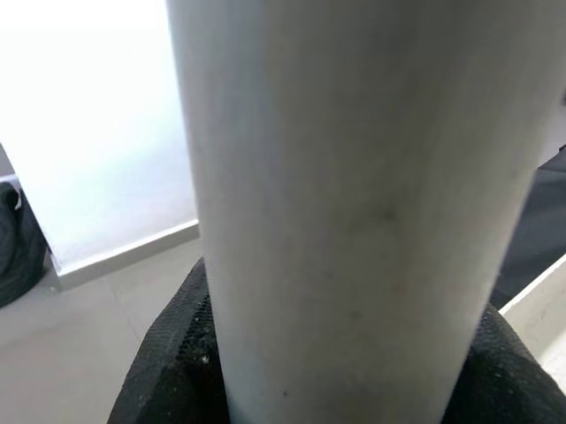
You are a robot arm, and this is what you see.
Question: Which one is closer up, pixel column 44, row 82 or pixel column 485, row 372? Reply in plain English.
Answer: Pixel column 485, row 372, by the look of it.

Question: how far away is pixel column 550, row 14 from the camera in this shot
Reply in plain English.
Answer: It's roughly 4.3 cm from the lens.

Question: Is the distance from the camera to pixel column 49, row 128 smaller than the distance from the camera to pixel column 502, row 338? Reply YES or NO.
Answer: NO.

Question: How far does the camera sit from pixel column 387, row 143? Reply in plain English.
Answer: Somewhere near 4.4 cm.

Question: Where along the depth axis is pixel column 424, row 106, counting from the camera? Reply in plain English.
Answer: Around 4.3 cm.

Question: What is the true 3D distance from pixel column 44, row 82 to pixel column 387, row 143? Reply in plain English.
Answer: It comes to 98.9 cm.

